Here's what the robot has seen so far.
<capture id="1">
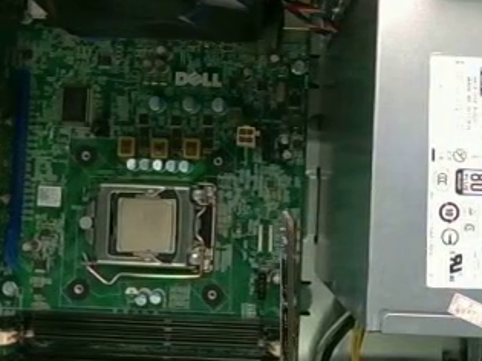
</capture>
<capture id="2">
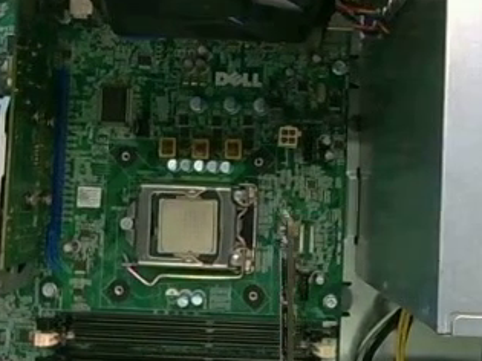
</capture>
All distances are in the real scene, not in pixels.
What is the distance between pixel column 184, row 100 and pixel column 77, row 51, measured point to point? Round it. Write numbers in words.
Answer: Three inches.
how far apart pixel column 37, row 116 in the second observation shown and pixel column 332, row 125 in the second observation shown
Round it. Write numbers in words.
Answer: Six inches.
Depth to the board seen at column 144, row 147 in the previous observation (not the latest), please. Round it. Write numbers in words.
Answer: Thirteen inches.
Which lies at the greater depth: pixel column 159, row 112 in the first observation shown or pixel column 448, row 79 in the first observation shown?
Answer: Pixel column 159, row 112 in the first observation shown.
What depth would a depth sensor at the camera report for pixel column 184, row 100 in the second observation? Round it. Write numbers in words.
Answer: Fourteen inches.
